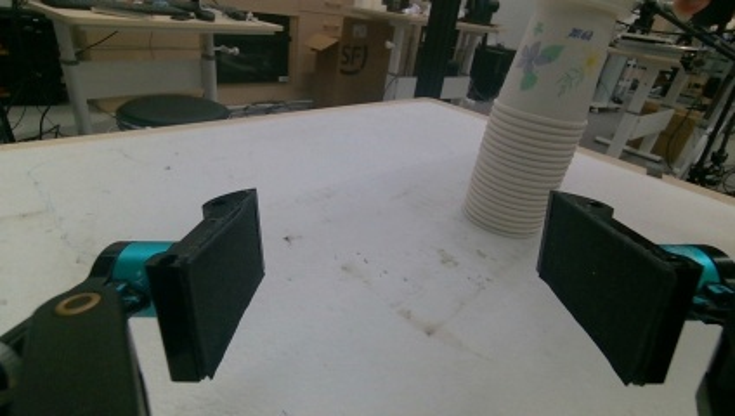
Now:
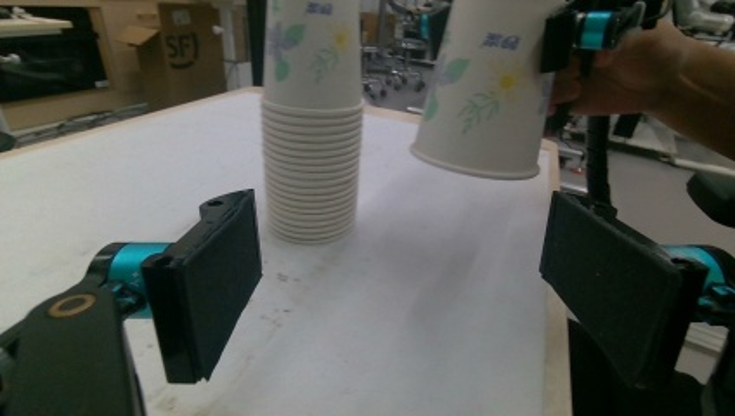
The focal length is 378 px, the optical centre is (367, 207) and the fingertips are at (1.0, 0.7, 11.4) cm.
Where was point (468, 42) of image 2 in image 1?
out of view
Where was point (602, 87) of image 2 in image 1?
out of view
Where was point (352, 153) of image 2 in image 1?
[566, 163]
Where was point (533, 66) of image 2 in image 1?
out of view
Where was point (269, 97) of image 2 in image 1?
[506, 102]
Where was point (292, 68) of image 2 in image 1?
[539, 81]
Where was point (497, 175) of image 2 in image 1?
out of view
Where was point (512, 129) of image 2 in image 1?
out of view
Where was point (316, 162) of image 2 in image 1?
[534, 163]
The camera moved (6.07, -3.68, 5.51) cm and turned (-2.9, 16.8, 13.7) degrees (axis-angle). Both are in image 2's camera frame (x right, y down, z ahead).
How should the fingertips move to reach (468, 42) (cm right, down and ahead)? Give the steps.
Match in image 1: out of view, so can't triangulate
Estimated depth ≈ 17.1 cm
Right of the camera = (x - centre x) · depth / focal length = (468 - 367) · 17.1 / 378 = 4.6 cm
Down from the camera = (y - centre y) · depth / focal length = (42 - 207) · 17.1 / 378 = -7.5 cm
Offset = (right, down, depth) - fingertips = (4.6, -7.5, 17.1) - (1.0, 0.7, 11.4) = (3.6, -8.2, 5.7) cm
Between the fingers? no
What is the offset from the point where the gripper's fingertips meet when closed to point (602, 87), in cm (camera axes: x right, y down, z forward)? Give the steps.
Match in image 1: out of view, so can't triangulate
Estimated depth ≈ 25.7 cm
Right of the camera ≈ 16.2 cm
Down from the camera ≈ -8.3 cm
Offset = (right, down, depth) - fingertips = (16.2, -8.3, 25.7) - (1.0, 0.7, 11.4) = (15.2, -9.0, 14.3) cm
Between the fingers? no
